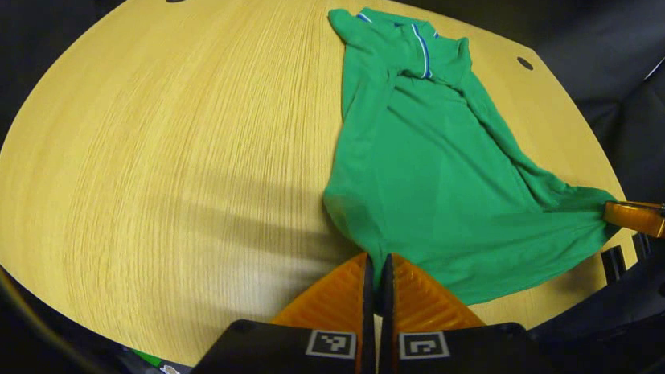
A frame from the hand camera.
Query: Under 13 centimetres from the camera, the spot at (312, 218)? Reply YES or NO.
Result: NO
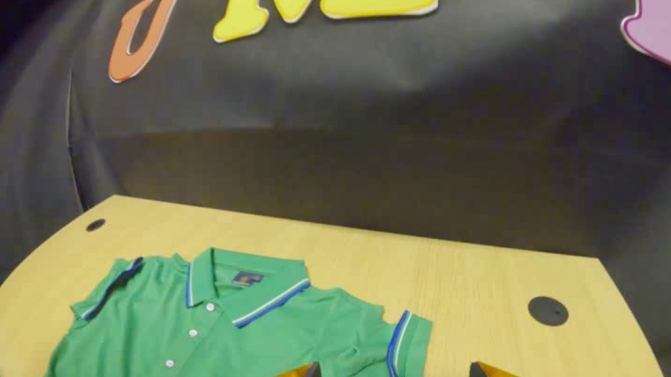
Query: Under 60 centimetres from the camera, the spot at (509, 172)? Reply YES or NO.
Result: YES
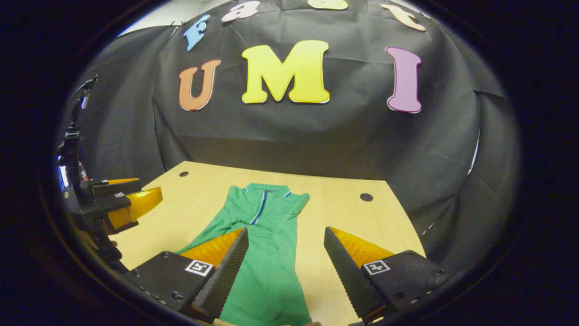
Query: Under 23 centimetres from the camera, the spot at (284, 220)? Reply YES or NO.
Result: NO
